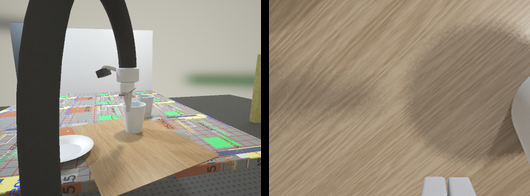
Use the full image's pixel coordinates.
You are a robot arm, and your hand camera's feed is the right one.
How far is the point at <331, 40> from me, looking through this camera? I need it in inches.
8.5 inches
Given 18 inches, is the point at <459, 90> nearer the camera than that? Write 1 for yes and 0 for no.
1
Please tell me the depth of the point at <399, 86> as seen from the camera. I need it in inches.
8.7 inches
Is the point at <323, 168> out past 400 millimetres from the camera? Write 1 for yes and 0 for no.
0
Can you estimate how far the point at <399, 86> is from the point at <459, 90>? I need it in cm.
4.4 centimetres
